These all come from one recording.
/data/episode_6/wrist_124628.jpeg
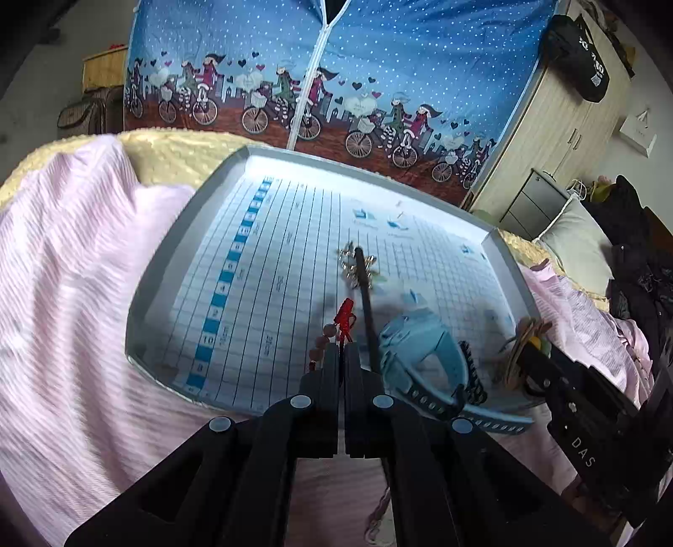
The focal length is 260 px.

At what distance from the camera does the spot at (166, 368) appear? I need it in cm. 12.1 cm
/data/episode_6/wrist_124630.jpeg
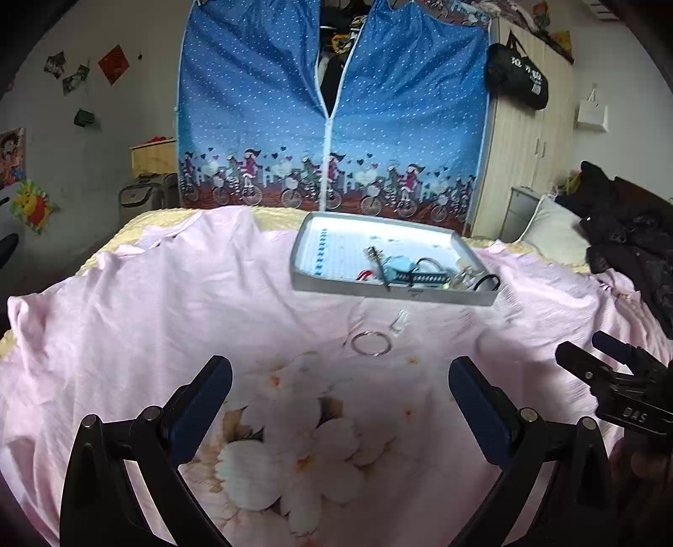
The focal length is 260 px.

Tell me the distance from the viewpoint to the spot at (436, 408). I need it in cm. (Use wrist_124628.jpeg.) 11.7 cm
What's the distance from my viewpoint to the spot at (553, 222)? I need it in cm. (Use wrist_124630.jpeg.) 74.8 cm
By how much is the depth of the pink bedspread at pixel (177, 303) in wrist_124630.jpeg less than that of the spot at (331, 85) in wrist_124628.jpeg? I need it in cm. 36.9 cm
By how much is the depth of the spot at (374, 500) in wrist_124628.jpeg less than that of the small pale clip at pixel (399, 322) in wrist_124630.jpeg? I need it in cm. 22.7 cm
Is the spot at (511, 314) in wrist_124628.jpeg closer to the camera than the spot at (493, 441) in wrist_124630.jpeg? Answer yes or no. no
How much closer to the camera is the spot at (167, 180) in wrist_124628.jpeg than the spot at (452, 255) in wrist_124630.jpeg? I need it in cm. 32.2 cm
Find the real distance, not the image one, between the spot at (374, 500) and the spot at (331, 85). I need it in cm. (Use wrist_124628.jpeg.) 90.2 cm
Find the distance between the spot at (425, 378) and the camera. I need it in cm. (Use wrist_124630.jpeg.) 22.6 cm
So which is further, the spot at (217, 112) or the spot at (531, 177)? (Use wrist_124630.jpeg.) the spot at (531, 177)
